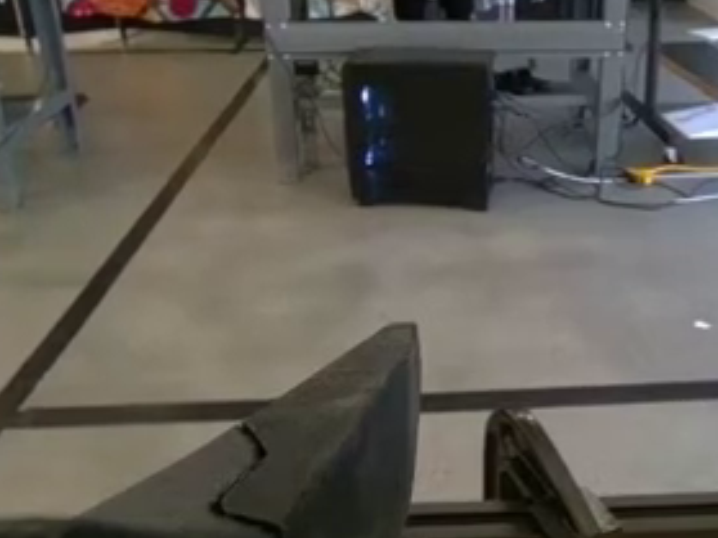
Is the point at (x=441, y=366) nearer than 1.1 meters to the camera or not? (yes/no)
No
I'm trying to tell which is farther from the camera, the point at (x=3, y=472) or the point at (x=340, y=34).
point at (x=340, y=34)
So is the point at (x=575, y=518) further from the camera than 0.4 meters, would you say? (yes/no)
No
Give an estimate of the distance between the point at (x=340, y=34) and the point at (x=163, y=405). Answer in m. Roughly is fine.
1.5
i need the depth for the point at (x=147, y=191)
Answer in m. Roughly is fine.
3.2
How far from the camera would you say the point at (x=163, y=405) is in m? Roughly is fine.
2.0
